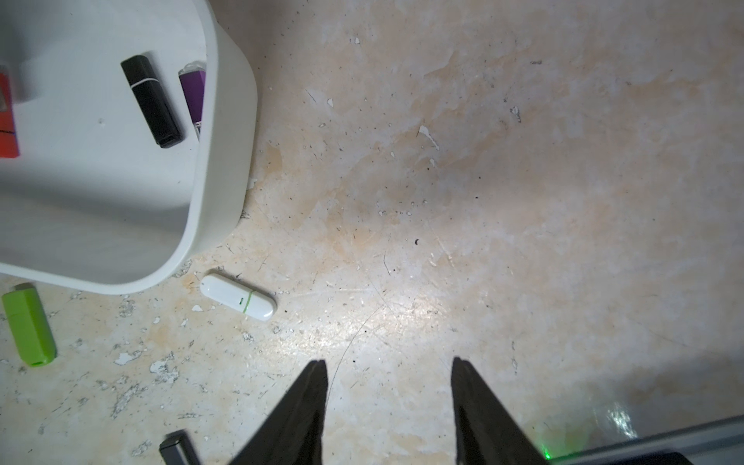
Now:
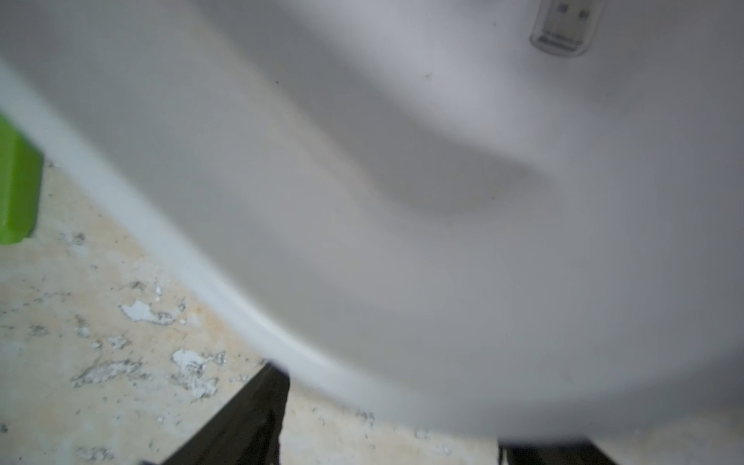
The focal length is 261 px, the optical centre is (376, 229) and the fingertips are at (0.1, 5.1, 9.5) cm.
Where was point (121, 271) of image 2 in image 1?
[106, 344]
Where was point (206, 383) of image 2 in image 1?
[172, 372]
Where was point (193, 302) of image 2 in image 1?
[145, 337]
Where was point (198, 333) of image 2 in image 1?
[155, 350]
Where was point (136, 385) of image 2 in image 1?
[142, 396]
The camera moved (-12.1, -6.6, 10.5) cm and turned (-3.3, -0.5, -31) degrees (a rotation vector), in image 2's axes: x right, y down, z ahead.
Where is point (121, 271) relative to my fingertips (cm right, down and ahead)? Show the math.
In image 1: (106, 344)
Lens distortion: small, but non-square pixels can throw off triangulation
Estimated depth: about 10.9 cm
Right of the camera = (x - centre x) * depth / focal length = (121 - 376) * 10.9 / 261 = -10.6 cm
Down from the camera = (y - centre y) * depth / focal length = (271 - 229) * 10.9 / 261 = 1.8 cm
Offset = (right, down, depth) - fingertips = (-10.6, 1.8, 10.9) - (0.1, 5.1, 9.5) = (-10.7, -3.3, 1.4) cm
Would closing now pinch that exact spot? no
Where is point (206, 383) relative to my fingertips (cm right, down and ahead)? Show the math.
In image 1: (172, 372)
Lens distortion: small
Without the rotation = (172, 372) rotated by (3.3, 0.5, 31) degrees = (139, 233)
Disparity in y = 233 - 383 = -150 px
Pixels from centre = 233 - 229 = 4 px
Depth = (focal length * move down - pixels from centre * move ahead) / disparity = (261 * (-6.6) - 4 * 10.5) / (-150) = (-1722.6 - 42) / (-150) = -1764.6 / (-150) = 11.8 cm
Right of the camera: about -7.8 cm
Down from the camera: about 6.6 cm
Offset = (right, down, depth) - fingertips = (-7.8, 6.6, 11.8) - (0.1, 5.1, 9.5) = (-7.9, 1.5, 2.3) cm
Would closing now pinch that exact spot? no
